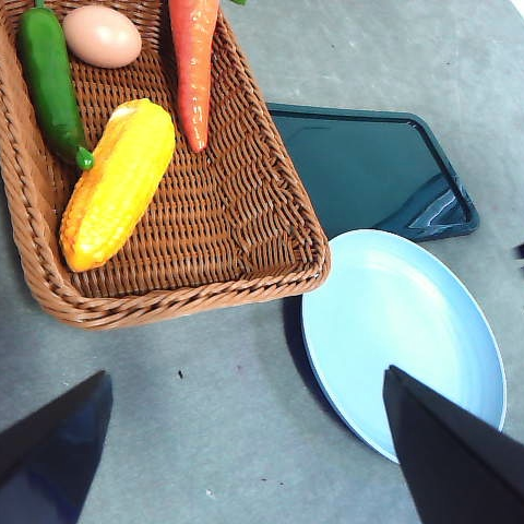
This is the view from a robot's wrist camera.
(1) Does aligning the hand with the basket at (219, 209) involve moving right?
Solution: no
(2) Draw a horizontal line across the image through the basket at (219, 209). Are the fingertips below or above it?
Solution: below
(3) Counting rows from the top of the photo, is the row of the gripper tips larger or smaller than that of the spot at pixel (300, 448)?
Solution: smaller
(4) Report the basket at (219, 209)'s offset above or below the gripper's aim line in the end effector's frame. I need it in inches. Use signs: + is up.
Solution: -1.0
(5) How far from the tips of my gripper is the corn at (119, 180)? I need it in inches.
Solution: 8.3
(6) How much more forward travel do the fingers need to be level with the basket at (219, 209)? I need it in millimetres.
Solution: 278
